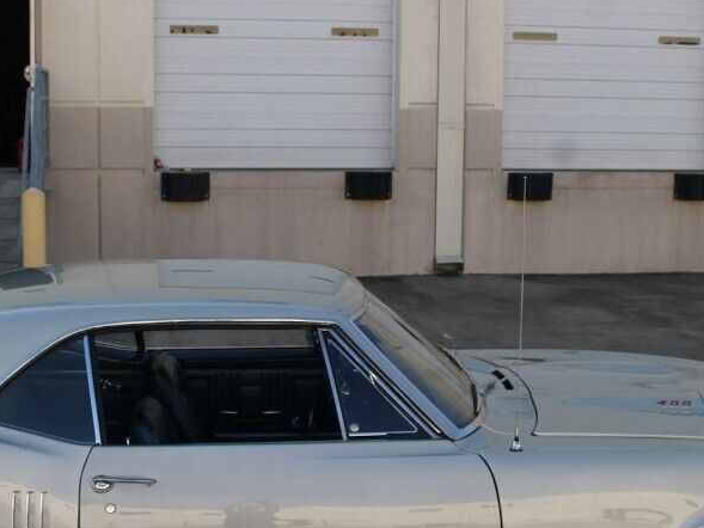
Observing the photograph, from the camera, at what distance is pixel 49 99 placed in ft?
44.3

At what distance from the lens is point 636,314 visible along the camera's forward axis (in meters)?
12.4

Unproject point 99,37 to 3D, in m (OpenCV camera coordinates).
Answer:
(-2.54, -2.28, 13.61)

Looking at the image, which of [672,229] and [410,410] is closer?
[410,410]

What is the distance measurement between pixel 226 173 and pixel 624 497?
10.1 m

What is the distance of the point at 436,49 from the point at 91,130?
3.68m

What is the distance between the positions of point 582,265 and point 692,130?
202cm

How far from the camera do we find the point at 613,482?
4.31 metres

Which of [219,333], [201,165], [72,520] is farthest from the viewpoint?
[201,165]

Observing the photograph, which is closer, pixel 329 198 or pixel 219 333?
pixel 219 333

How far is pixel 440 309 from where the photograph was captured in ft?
40.9

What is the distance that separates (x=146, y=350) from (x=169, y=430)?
0.61 metres

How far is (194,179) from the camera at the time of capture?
13801 millimetres

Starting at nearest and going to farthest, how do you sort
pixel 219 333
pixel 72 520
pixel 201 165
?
1. pixel 72 520
2. pixel 219 333
3. pixel 201 165

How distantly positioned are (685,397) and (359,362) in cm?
137

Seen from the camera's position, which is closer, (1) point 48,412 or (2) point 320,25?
(1) point 48,412

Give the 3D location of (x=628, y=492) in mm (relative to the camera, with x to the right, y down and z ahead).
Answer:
(855, 711, 4295)

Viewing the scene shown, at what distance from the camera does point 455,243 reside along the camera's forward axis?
14571mm

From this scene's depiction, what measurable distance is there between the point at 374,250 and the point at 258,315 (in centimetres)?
993

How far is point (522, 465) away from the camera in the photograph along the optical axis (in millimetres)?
4322

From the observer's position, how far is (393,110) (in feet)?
47.8

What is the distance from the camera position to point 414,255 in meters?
14.5

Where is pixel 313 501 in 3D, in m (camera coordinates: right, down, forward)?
(-0.12, 0.73, 4.20)
